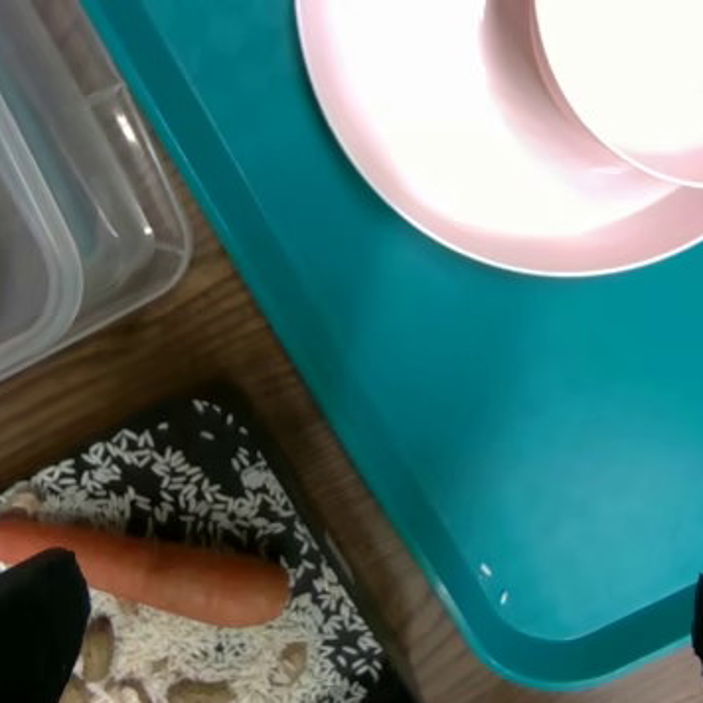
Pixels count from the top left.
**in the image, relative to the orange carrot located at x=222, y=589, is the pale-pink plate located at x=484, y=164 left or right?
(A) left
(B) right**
(B) right

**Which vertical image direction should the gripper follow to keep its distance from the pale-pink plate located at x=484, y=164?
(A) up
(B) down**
(B) down

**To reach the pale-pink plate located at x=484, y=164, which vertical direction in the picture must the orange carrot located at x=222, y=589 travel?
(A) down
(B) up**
(B) up

